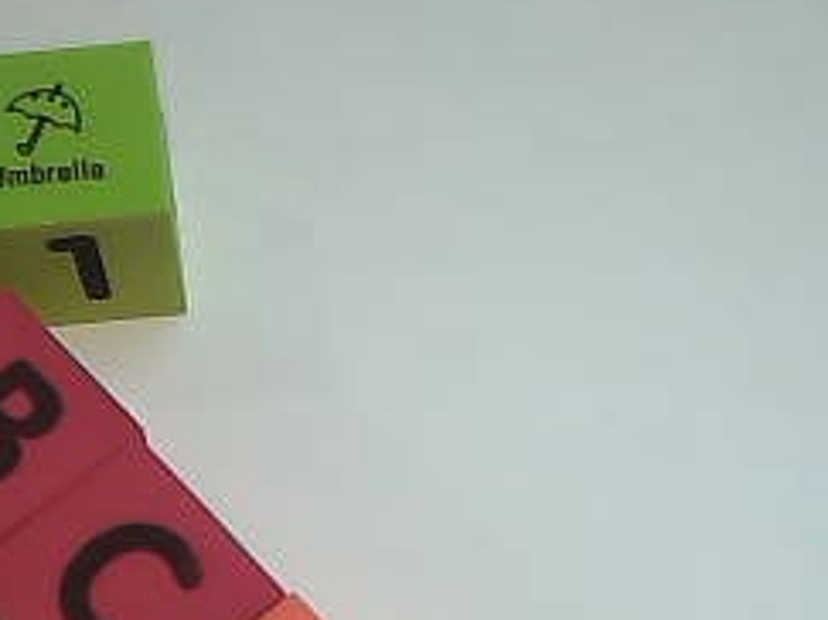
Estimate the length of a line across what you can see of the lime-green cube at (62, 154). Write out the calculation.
Actual size ≈ 6.9 cm
Edge pixels: (52, 50), (79, 321)
Apparent size = sqrt((79 - 52)^2 + (321 - 50)^2) = 272 px
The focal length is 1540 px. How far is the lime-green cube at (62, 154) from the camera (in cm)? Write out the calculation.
Depth = focal length * actual size / apparent size = 1540 * 6.9 / 272 = 39.1 cm
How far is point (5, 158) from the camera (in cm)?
38.1
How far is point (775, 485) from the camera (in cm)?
40.5
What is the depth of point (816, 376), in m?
0.42
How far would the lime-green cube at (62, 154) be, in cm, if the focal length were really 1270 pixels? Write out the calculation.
Depth = focal length * actual size / apparent size = 1270 * 6.9 / 272 = 32.2 cm
